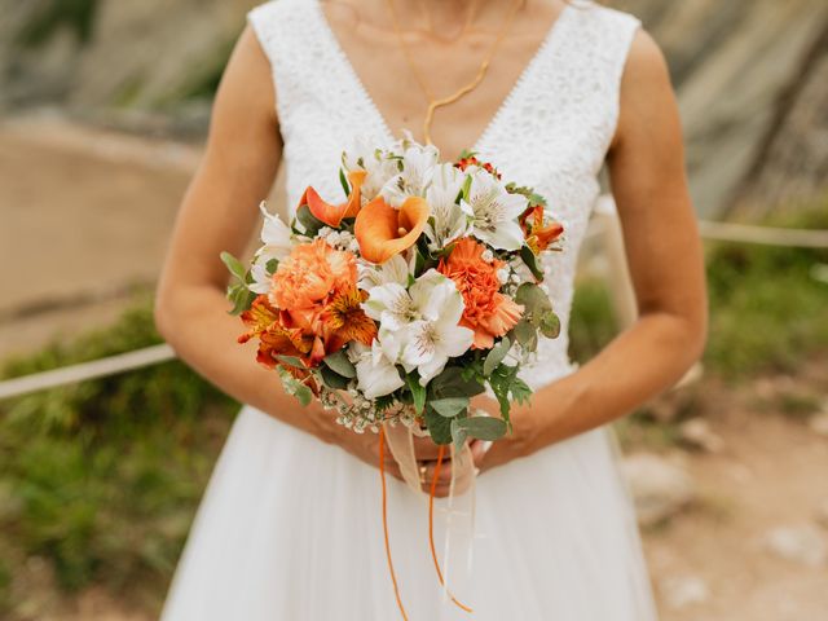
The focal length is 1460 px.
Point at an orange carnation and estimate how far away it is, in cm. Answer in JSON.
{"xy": [480, 293], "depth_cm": 113.5}
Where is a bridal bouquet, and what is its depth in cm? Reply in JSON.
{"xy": [404, 303], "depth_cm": 112.5}
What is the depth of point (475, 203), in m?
1.17
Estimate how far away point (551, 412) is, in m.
1.43
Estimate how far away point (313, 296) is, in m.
1.11
